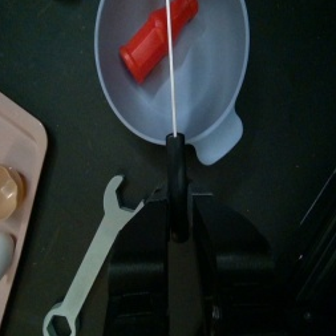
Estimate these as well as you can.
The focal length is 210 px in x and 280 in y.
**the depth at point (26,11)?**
19.0cm

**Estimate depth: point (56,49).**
19.1cm

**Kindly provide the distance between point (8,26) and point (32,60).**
3.2cm

